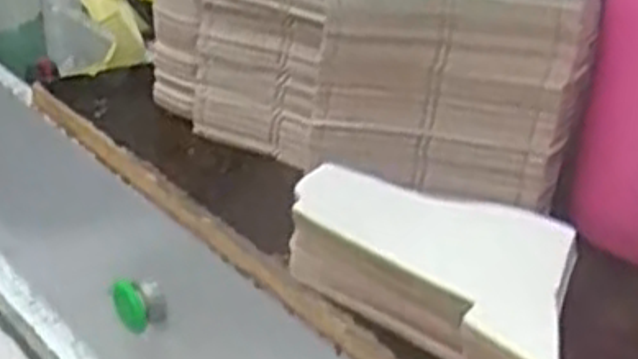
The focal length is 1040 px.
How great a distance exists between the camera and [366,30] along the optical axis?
58.4 centimetres

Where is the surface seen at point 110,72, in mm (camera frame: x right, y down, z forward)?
(-175, -90, 867)

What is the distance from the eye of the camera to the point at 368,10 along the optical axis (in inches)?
22.73

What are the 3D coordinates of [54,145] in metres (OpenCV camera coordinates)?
(-0.276, -0.036, 1.073)

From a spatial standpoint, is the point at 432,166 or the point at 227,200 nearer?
the point at 432,166

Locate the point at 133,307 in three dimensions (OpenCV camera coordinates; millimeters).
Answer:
(-127, 88, 705)

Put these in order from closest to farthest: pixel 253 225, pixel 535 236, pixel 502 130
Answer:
pixel 535 236 < pixel 502 130 < pixel 253 225

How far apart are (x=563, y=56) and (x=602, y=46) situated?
0.038 metres

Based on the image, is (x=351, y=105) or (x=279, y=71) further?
(x=279, y=71)

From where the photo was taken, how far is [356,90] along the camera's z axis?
1.976ft

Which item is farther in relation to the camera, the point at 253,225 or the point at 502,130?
the point at 253,225

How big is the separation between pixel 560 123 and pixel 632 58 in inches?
2.12

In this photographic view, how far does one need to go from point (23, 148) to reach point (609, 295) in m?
0.701

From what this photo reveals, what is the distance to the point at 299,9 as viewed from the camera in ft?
2.172

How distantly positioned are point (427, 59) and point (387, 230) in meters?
0.113

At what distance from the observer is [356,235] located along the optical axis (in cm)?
53.3

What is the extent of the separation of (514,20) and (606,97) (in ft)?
0.253

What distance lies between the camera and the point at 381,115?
60.7 cm

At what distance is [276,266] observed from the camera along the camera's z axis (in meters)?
0.572

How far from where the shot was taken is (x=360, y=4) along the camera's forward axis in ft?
1.890

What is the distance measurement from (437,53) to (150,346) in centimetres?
40.8

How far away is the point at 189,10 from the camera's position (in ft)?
2.385

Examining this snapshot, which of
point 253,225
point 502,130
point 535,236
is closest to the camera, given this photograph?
point 535,236
